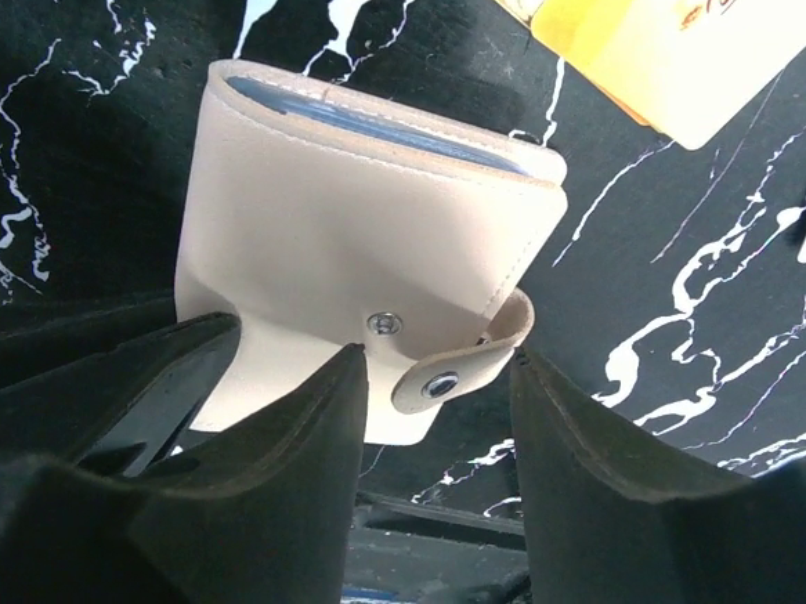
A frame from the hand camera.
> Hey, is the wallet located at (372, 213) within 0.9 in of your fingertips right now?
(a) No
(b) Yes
a
